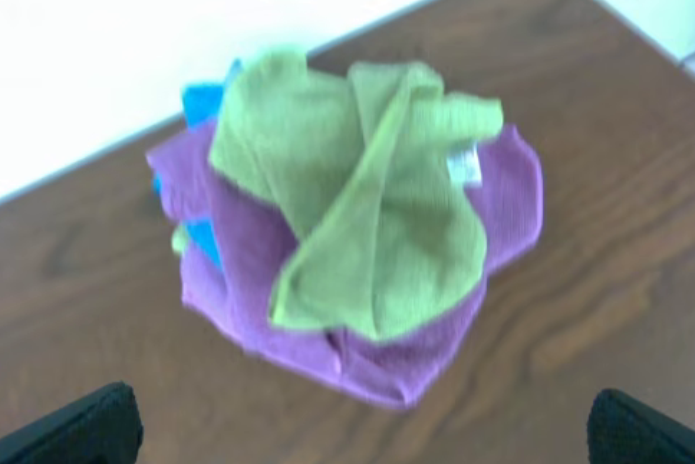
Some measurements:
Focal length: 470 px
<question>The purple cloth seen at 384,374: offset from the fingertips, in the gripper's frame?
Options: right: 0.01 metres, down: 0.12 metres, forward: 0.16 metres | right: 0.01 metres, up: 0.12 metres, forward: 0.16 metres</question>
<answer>right: 0.01 metres, down: 0.12 metres, forward: 0.16 metres</answer>
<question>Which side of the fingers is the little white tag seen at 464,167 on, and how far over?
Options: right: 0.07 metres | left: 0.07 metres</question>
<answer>right: 0.07 metres</answer>
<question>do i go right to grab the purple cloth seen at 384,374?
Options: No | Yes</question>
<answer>Yes</answer>
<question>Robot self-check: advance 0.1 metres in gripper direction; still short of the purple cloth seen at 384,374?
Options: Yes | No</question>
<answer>Yes</answer>
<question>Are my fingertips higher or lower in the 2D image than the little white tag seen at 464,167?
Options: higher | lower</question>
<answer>lower</answer>
